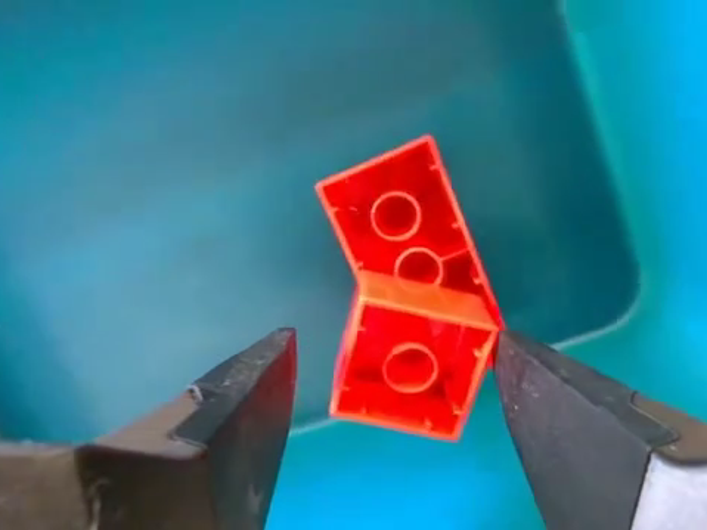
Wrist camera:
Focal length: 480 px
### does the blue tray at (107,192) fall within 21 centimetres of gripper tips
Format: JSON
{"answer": true}

